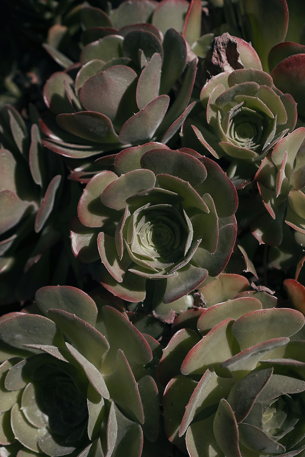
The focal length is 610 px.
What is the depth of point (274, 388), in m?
0.502
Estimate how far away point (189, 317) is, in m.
0.549
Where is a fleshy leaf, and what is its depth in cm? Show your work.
Location: (124, 388)
Edges: (117, 352), (140, 423)
Size in the image = √((140 − 117)² + (423 − 352)²) = 75 px
Real size ≈ 6.5 cm
Distance from the camera = focal length × real size ÷ size in the image = 610 × 6.5 ÷ 75 = 52.9 cm
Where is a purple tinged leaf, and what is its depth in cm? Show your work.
Location: (181, 97)
Edges: (165, 129), (197, 60)
Size in the image = √((197 − 165)² + (129 − 60)²) = 76 px
Real size ≈ 7.1 cm
Distance from the camera = focal length × real size ÷ size in the image = 610 × 7.1 ÷ 76 = 57.0 cm
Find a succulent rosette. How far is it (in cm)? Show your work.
Location: (156, 222)
Edges: (76, 255), (235, 190)
Size in the image = √((235 − 76)² + (255 − 190)²) = 172 px
Real size ≈ 15.0 cm
Distance from the camera = focal length × real size ÷ size in the image = 610 × 15.0 ÷ 172 = 53.2 cm
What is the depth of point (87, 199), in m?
0.543
